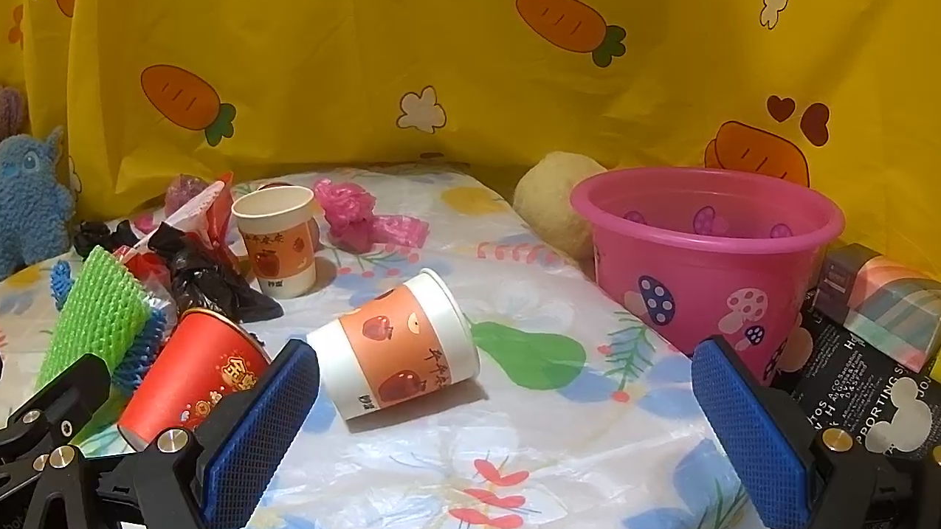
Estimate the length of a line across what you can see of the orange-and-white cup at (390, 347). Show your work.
Real span ≈ 5.9 cm
Edges: (366, 302), (419, 398)
Span in pixels = √((419 − 366)² + (398 − 302)²) = 110 px
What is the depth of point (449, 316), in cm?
23.2
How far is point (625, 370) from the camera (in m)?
0.271
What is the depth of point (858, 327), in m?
0.344
